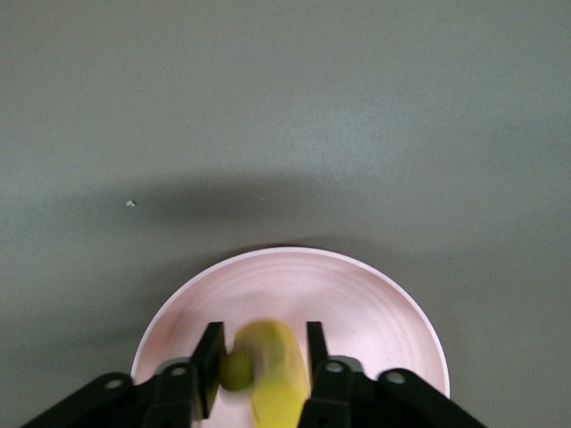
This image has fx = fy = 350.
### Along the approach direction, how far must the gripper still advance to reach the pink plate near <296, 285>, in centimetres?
5.9

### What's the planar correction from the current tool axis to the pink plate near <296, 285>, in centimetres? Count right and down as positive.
[1.7, -0.8]

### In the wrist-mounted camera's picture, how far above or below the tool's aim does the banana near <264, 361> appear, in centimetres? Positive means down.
0.6

